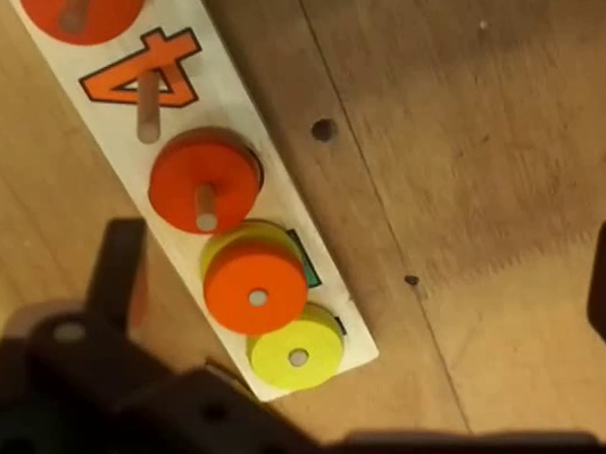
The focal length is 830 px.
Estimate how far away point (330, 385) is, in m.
0.352
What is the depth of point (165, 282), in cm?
32.5
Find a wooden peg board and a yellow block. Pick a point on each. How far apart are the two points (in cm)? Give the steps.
Wooden peg board: at (230, 96), depth ≈ 27.9 cm
Yellow block: at (296, 349), depth ≈ 31.4 cm
Gap across the image ≈ 9.7 cm
Depth gap = 31.4 − 27.9 = 3.5 cm
Straight-line distance = √(gap across the image² + depth gap²) = √(9.7² + 3.5²) = 10.3 cm
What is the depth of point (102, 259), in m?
0.138
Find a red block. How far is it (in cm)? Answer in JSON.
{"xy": [206, 181], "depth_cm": 27.8}
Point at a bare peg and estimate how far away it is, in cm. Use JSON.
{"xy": [149, 107], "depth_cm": 26.5}
